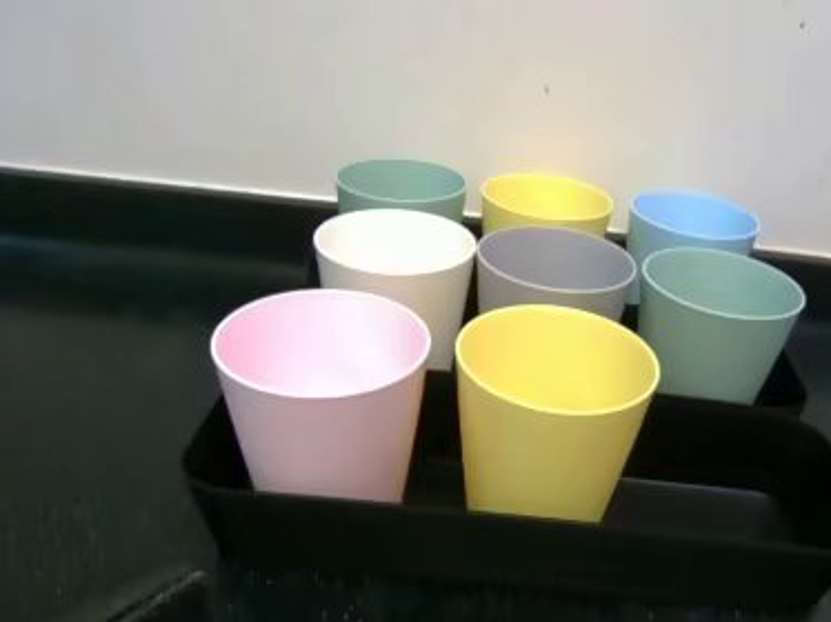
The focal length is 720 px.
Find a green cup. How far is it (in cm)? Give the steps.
Position in the image: (698, 318)
Edges: (640, 314), (788, 335)
Span in the image = sqrt((788 - 640)**2 + (335 - 314)**2) = 149 px
Physical span ~ 6.9 cm
Distance = focal length * physical span / span in the image = 720 * 6.9 / 149 = 33.3 cm
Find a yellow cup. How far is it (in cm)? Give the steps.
Position in the image: (561, 374)
Edges: (541, 517), (562, 307)
Span in the image = sqrt((562 - 541)**2 + (517 - 307)**2) = 211 px
Physical span ~ 8.6 cm
Distance = focal length * physical span / span in the image = 720 * 8.6 / 211 = 29.3 cm
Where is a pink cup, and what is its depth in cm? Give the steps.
Position in the image: (318, 347)
Edges: (308, 494), (325, 289)
Span in the image = sqrt((325 - 308)**2 + (494 - 289)**2) = 206 px
Physical span ~ 8.3 cm
Distance = focal length * physical span / span in the image = 720 * 8.3 / 206 = 29.0 cm
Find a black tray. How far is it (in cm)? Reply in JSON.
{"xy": [743, 489], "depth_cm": 35.1}
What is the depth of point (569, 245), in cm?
38.0
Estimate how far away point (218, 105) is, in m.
0.473
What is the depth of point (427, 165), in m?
0.445
